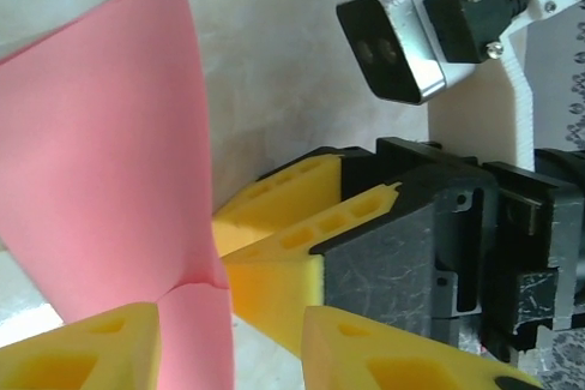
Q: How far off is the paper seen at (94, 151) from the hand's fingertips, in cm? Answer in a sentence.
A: I'd put it at 8.0 cm.
